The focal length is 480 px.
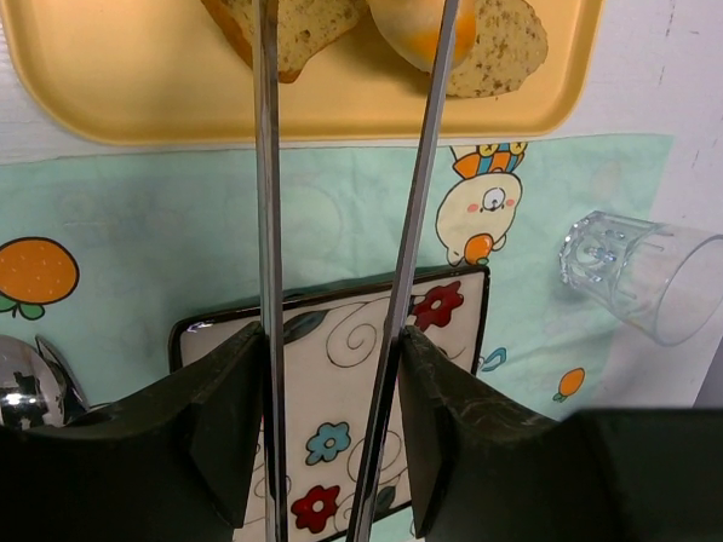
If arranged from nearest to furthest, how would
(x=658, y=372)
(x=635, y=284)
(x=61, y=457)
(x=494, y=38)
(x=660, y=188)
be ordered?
(x=61, y=457), (x=494, y=38), (x=635, y=284), (x=660, y=188), (x=658, y=372)

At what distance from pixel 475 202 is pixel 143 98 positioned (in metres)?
0.208

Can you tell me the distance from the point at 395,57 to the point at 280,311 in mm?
173

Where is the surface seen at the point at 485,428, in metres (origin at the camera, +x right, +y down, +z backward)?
(0.018, 0.023, -0.069)

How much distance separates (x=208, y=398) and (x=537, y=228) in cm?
31.8

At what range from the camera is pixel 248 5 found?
18.7cm

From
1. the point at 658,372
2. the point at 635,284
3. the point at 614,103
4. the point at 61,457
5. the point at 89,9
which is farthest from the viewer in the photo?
the point at 658,372

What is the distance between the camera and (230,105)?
22.1 centimetres

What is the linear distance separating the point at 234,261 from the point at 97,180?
2.98 inches

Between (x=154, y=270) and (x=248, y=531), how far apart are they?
0.666 ft

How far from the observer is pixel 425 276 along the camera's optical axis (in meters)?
0.300

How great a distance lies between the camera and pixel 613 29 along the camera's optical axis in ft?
1.048

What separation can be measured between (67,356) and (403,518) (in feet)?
1.006

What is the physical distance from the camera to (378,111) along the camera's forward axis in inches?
10.15

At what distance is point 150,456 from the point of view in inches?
2.48

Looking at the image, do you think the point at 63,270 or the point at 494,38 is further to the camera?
the point at 494,38

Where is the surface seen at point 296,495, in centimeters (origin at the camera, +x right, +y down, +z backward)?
(-4.7, 16.0, -33.3)

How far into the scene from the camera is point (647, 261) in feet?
1.047

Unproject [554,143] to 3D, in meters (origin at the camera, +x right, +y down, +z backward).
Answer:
(0.133, -0.088, -0.332)

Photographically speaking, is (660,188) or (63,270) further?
(660,188)

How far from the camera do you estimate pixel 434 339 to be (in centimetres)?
33.9

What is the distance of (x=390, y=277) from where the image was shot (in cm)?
30.7
